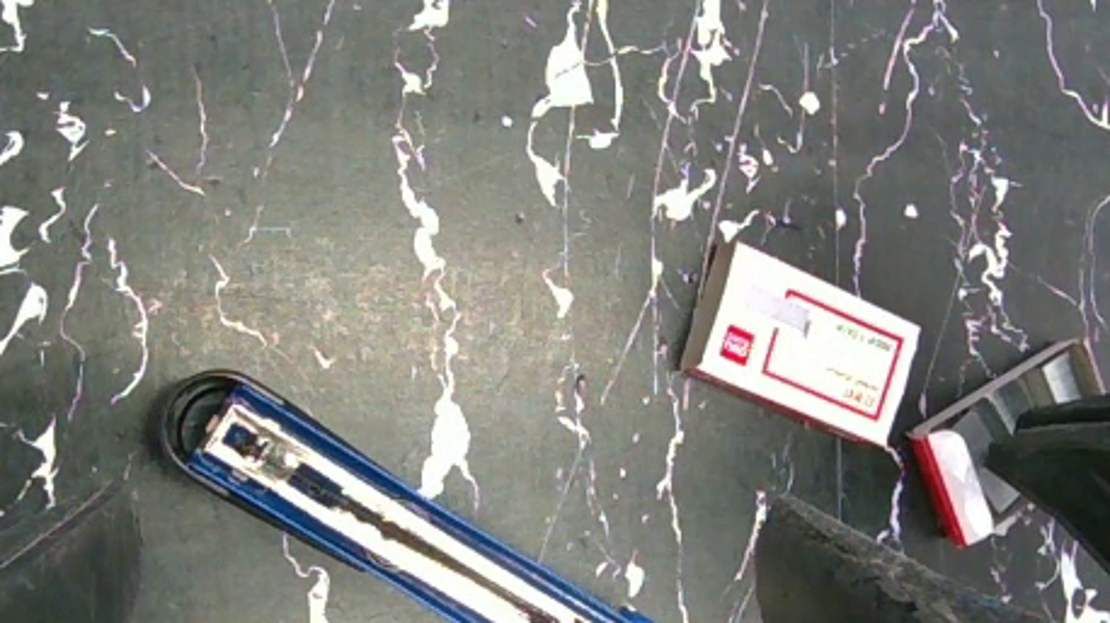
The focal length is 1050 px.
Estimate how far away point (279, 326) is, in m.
0.272
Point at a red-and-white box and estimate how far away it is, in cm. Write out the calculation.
Location: (798, 345)
Edges: (777, 405), (825, 284)
Span in pixels = sqrt((825 - 777)^2 + (405 - 284)^2) = 130 px
True span: about 3.9 cm
Depth = focal length * true span / span in pixels = 1050 * 3.9 / 130 = 31.5 cm
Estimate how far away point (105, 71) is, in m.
0.259
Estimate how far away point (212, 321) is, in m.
0.267
